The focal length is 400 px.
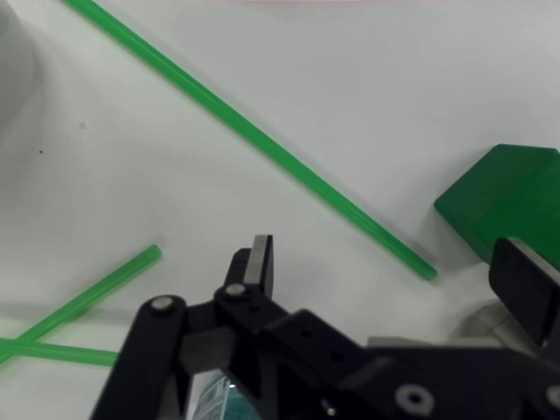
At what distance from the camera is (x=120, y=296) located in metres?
0.24

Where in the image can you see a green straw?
[248, 133]

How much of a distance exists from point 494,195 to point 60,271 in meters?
0.24

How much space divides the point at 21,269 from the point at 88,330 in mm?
51

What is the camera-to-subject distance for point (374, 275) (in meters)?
0.23

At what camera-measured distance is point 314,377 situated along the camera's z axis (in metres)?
0.08

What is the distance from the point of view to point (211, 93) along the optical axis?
0.702 feet

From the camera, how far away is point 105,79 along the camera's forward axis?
215 mm

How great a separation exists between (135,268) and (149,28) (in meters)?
0.13

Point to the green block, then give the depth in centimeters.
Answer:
(540, 198), 17.2 centimeters

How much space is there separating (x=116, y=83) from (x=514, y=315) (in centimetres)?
21.4

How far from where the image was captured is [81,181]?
0.744ft

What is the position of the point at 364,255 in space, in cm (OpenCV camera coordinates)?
(5.0, 2.7, 23.2)

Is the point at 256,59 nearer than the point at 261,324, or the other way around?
the point at 261,324

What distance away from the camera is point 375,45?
0.21 metres

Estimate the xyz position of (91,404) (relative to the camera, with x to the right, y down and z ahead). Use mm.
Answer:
(-117, 121, 256)

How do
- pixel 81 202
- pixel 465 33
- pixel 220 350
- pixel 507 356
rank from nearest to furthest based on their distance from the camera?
pixel 507 356 → pixel 220 350 → pixel 465 33 → pixel 81 202

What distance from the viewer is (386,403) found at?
6.7 cm

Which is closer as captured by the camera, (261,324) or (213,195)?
(261,324)
